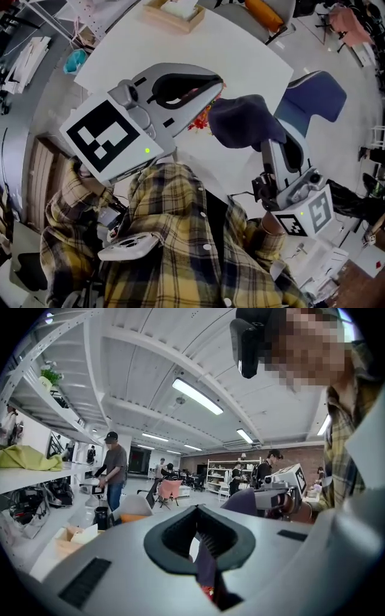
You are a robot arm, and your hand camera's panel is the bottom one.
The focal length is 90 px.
The point at (233, 445) closer than the point at (146, 400)? Return a boolean.
false
Any idea how far the point at (143, 395) is from the point at (247, 437)? (Unit: m) Tell me briefly.
The distance from the point at (143, 395) to the point at (247, 437) is 3.45m.
Estimate how far from the lens the point at (237, 410) is. (Unit: m) Tell me briefly.
Looking through the camera, the point at (237, 410) is about 1.88m away.
From the camera, how far is the point at (166, 491)? (Unit: m) Tell me briefly.
From where the picture was taken, the point at (166, 491) is about 2.53m away.
